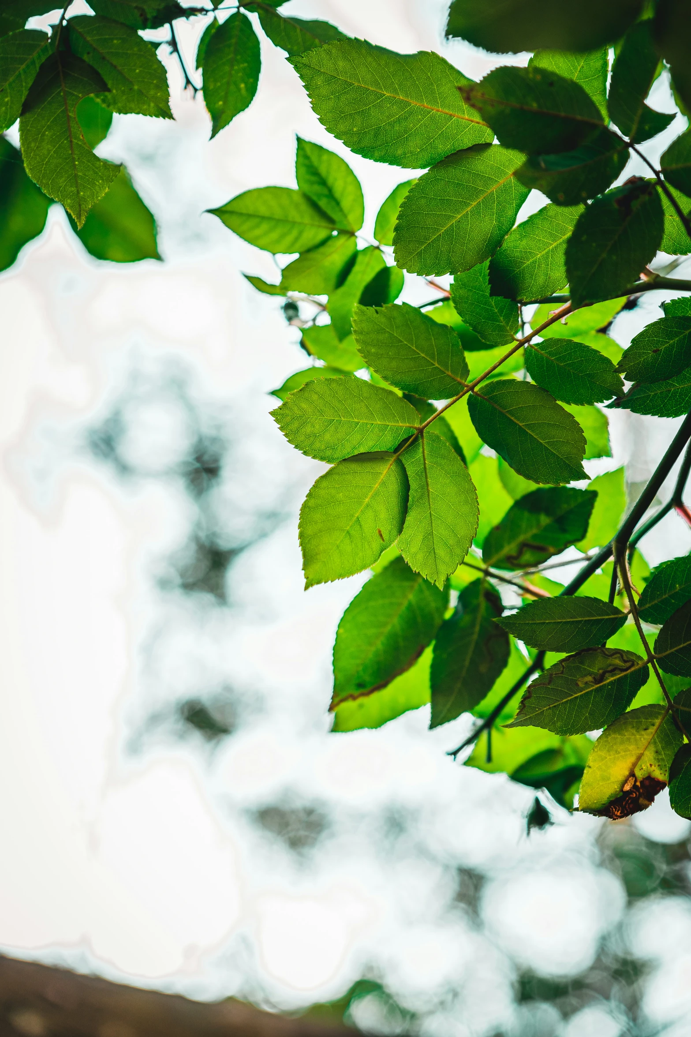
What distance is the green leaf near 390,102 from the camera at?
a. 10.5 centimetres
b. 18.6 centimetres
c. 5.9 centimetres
b

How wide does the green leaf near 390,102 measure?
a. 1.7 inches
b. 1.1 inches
b

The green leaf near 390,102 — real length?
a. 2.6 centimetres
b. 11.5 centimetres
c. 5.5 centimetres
c

